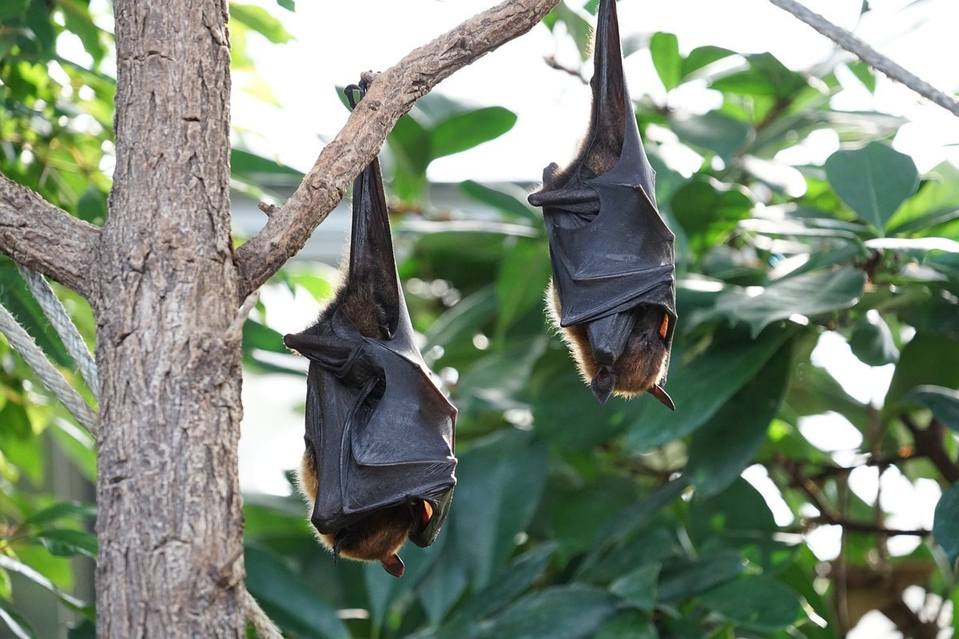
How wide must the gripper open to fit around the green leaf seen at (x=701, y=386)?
About 61 millimeters
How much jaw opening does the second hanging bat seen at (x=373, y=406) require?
About 96 millimeters
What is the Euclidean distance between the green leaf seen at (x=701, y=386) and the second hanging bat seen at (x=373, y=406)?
About 281 millimeters
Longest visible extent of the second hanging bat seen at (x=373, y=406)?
About 271 millimeters
